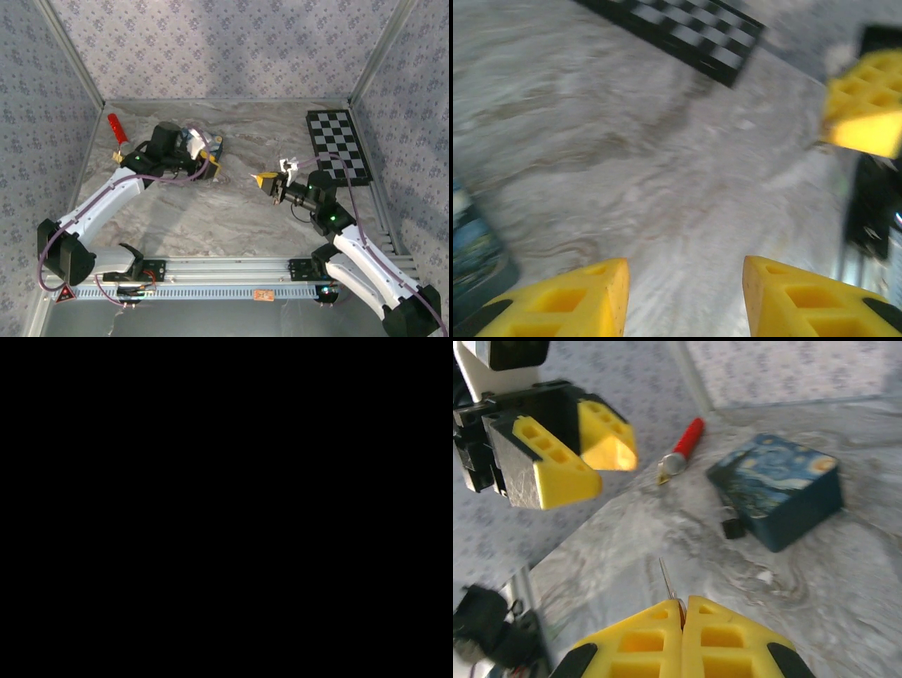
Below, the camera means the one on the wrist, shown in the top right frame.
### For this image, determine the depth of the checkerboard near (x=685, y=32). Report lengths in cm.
47.8

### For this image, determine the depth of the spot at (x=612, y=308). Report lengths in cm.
7.5

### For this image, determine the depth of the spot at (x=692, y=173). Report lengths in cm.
39.3

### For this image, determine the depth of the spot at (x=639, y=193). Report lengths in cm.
35.7

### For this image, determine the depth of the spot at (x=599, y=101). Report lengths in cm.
41.0

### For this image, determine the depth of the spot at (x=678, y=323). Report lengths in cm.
29.6

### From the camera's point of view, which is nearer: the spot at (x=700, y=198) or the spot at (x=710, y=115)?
spot at (x=700, y=198)

